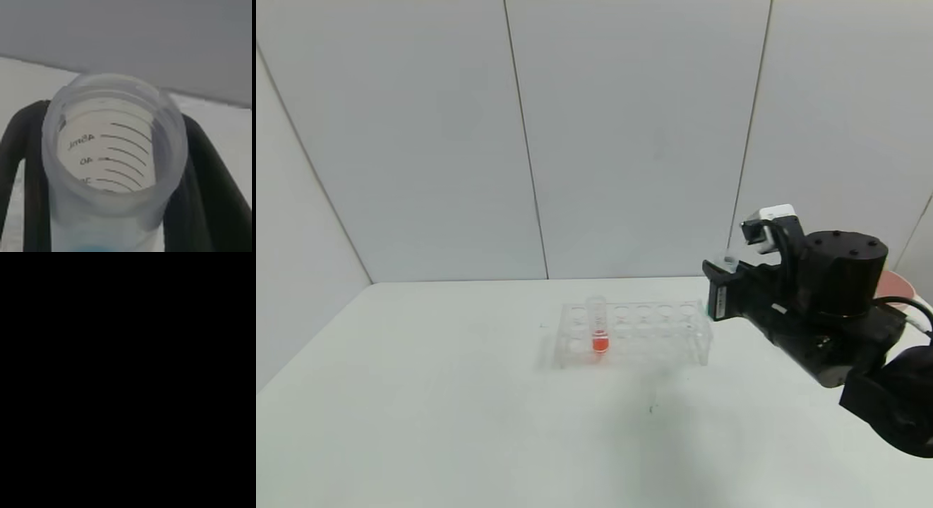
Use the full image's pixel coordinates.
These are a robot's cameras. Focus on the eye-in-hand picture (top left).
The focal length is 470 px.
Q: Give me the depth of the spot at pixel 211,118. Reply in plain English.
A: The photo places the spot at pixel 211,118 at a depth of 16.2 in.
Q: Measure how much further back the spot at pixel 191,36 is relative to the spot at pixel 0,175. Reply in plain English.
A: The spot at pixel 191,36 sits deeper in the scene than the spot at pixel 0,175, by 11.5 in.
Q: The spot at pixel 0,191 vs the spot at pixel 73,49: is the first one farther from the camera?
A: Nope.
